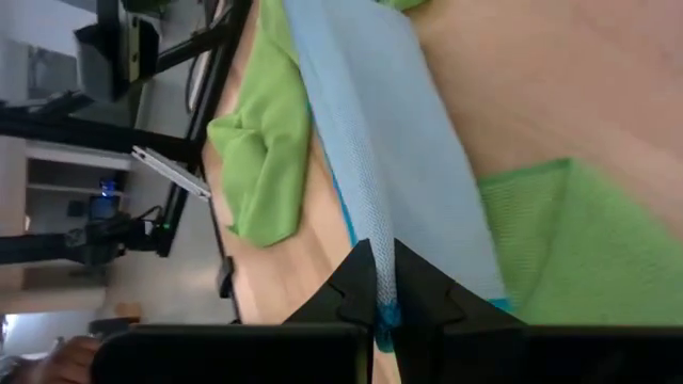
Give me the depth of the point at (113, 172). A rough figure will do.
about 5534 mm
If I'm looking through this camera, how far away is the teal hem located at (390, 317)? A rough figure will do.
about 86 mm
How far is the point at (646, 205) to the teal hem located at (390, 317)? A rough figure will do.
about 116 mm
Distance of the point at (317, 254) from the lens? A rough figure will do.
about 303 mm
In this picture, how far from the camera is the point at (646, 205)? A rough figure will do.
about 130 mm
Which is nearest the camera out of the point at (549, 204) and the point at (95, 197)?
the point at (549, 204)
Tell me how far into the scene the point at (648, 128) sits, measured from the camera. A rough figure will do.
about 132 mm
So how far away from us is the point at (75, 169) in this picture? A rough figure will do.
about 5316 mm
